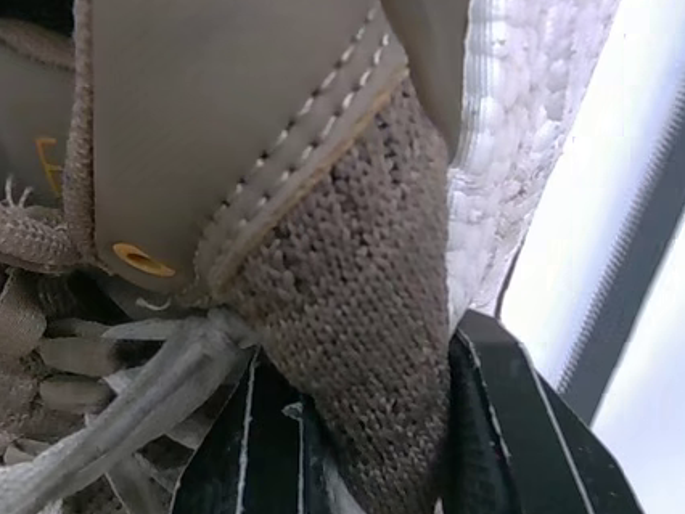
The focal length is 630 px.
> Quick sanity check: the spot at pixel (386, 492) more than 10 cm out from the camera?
No.
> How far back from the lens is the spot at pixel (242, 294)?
6.5 cm.
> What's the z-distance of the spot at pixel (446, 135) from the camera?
7.8 cm.
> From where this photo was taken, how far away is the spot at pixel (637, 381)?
60.6 cm.
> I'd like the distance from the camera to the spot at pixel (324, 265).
6.2 cm.
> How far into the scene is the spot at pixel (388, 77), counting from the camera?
6.4 cm.
